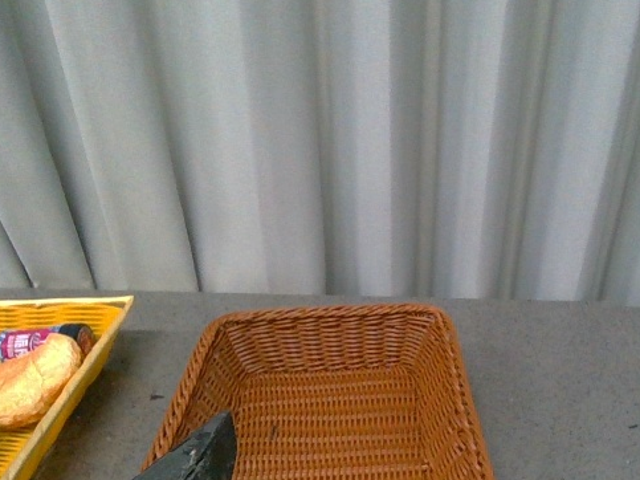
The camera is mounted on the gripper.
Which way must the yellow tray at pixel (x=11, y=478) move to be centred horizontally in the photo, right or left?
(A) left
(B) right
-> (B)
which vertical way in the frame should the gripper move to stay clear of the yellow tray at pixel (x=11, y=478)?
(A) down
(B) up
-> (B)
